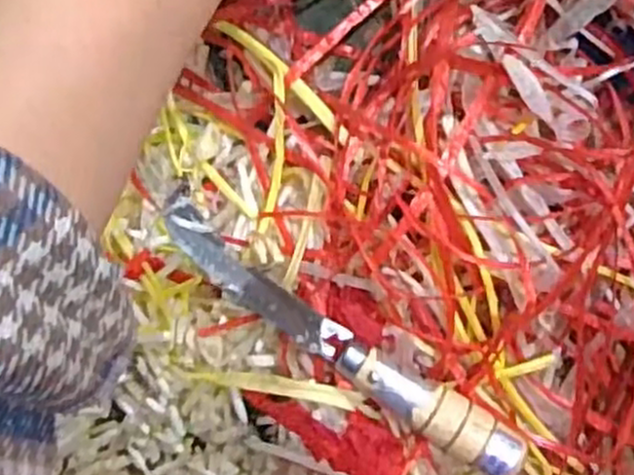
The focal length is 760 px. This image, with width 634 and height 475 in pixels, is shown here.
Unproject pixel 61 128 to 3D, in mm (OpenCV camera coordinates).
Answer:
(-71, -30, 217)

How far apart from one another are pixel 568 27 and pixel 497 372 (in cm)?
16.4

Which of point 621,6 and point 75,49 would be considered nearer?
point 75,49

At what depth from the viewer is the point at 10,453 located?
22.4 cm

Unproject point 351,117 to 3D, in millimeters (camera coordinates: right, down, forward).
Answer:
(15, -54, 338)

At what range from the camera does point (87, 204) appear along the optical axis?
23.2cm

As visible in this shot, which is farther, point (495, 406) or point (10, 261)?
point (495, 406)

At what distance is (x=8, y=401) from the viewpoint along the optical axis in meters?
0.23

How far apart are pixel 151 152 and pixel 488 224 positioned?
0.560ft

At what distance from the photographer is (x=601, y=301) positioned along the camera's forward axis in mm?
352

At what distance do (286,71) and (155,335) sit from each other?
5.71 inches

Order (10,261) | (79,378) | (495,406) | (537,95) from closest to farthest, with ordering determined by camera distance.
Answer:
1. (10,261)
2. (79,378)
3. (537,95)
4. (495,406)

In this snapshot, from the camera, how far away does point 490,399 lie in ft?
1.19

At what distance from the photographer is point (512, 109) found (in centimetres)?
35.3

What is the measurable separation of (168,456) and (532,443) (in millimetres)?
183

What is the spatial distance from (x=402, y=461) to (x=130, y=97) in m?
0.23

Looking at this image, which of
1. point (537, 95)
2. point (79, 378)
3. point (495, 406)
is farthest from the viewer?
point (495, 406)

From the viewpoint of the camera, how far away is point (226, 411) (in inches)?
15.31

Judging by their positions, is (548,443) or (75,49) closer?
(75,49)

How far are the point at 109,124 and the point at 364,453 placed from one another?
21.5 centimetres

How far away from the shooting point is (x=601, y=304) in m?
0.35

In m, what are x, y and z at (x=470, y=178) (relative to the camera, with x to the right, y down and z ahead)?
(0.070, -0.027, 0.341)

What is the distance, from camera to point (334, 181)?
1.138 feet
